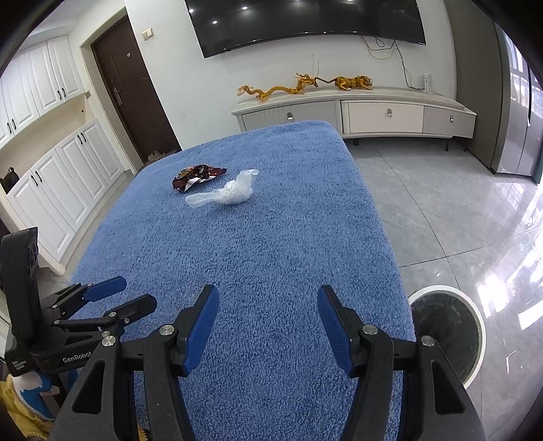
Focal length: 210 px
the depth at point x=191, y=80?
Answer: ~1.095 m
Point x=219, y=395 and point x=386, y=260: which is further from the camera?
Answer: point x=386, y=260
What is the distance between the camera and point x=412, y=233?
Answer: ~0.717 m
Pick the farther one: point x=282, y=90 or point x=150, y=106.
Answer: point x=150, y=106
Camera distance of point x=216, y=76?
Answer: ~1.082 m
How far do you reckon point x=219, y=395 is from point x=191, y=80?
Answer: ~1.635 m
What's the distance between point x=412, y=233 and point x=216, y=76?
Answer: ~1.489 m
